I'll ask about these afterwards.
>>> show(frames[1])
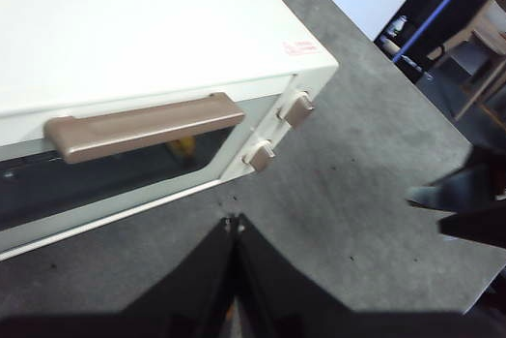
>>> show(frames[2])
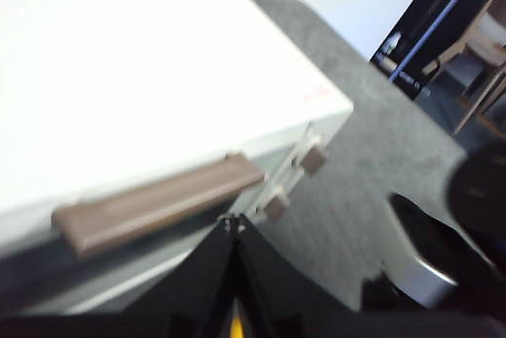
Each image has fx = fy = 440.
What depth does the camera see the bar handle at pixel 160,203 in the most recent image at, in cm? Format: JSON {"answer_cm": 25}
